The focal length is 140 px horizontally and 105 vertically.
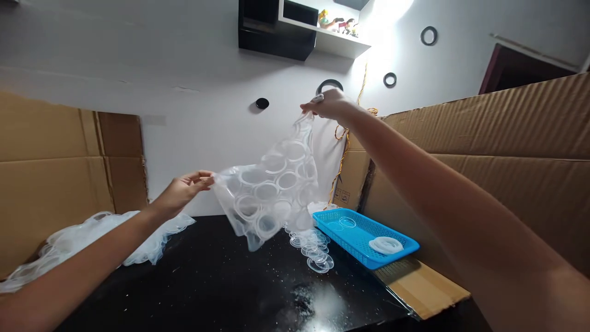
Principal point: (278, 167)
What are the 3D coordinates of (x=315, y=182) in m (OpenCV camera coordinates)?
(0.082, 0.046, 0.322)

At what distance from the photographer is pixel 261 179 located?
0.326 meters

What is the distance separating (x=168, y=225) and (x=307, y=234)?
1.616 feet

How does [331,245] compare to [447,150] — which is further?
[331,245]

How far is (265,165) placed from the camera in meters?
0.321

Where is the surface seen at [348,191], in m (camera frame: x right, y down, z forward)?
(0.330, 0.159, 0.675)

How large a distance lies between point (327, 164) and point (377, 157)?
0.548 meters

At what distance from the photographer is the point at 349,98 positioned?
67.2 centimetres

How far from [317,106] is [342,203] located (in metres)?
0.657

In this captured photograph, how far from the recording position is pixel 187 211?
0.626 meters

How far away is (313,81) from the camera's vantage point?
0.626m

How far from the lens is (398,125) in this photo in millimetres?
499

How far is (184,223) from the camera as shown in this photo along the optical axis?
1.794ft

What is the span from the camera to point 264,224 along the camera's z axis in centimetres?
31.3

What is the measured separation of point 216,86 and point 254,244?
0.698 meters

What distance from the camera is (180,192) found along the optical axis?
217 millimetres

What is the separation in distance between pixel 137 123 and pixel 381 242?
0.968 meters

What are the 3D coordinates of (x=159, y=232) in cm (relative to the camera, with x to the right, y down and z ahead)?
(-37.6, 27.8, 45.6)

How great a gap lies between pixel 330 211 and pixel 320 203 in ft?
0.234
